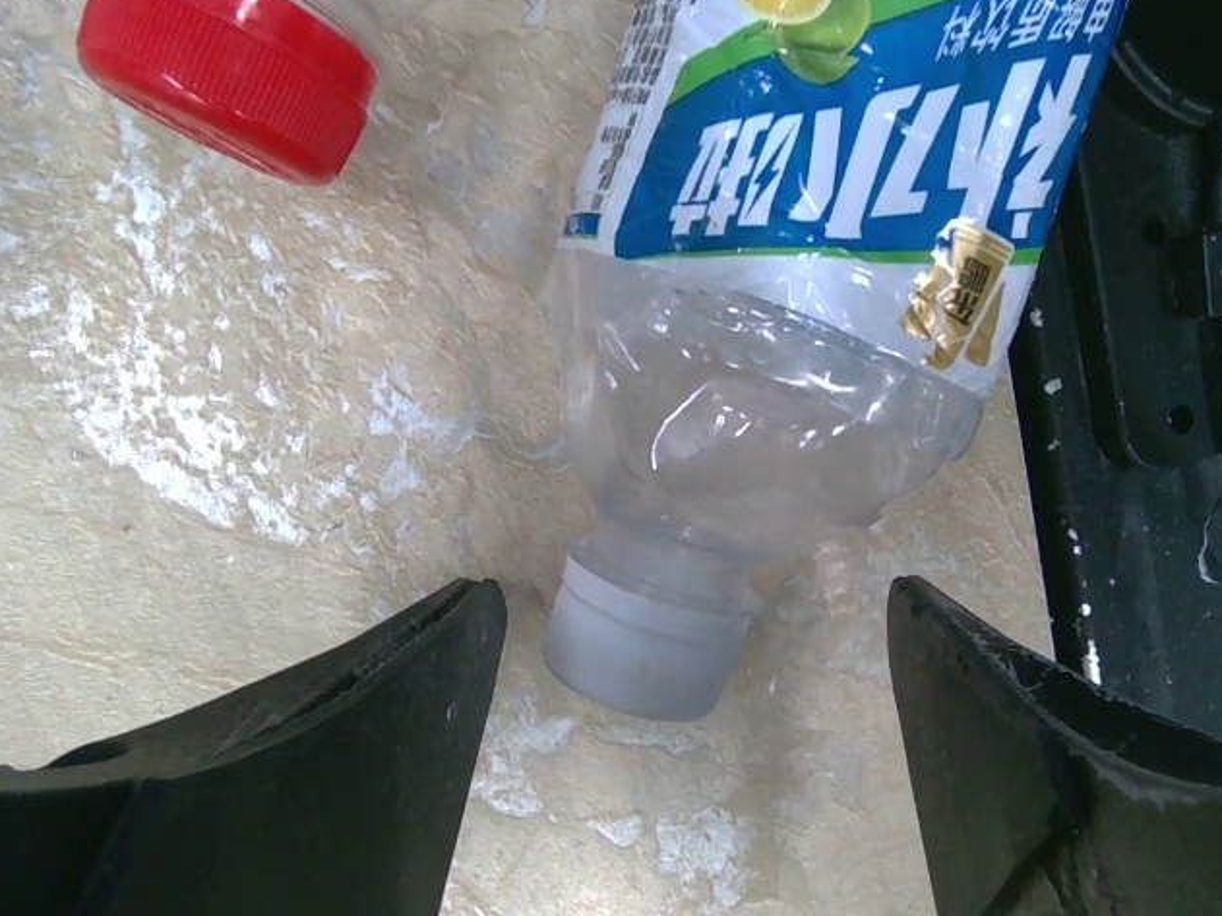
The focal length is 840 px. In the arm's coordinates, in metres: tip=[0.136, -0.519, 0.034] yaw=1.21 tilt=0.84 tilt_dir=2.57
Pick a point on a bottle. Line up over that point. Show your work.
Bottle: at (822, 179)
Going straight down, the gripper lands at: (692, 594)
Error right in the picture: about 0.006 m
Error up in the picture: about 0.058 m
Picture right, in the arm's axes = (cos(yaw), sin(yaw)) = (cos(1.21), sin(1.21)) = (0.353, 0.936)
Picture up, in the arm's axes = (-sin(yaw), cos(yaw)) = (-0.936, 0.353)
Move = error right * picture right + error up * picture up = 0.006 * (0.353, 0.936) + 0.058 * (-0.936, 0.353) = (-0.052, 0.026) m
Goal = tip + move = (0.136, -0.519) + (-0.052, 0.026) = (0.084, -0.493) m
Length of the move = sqrt((-0.052)^2 + 0.026^2) = 0.058 m
Already lined up (within 0.02 m)? 0.058 >= 0.02, so no
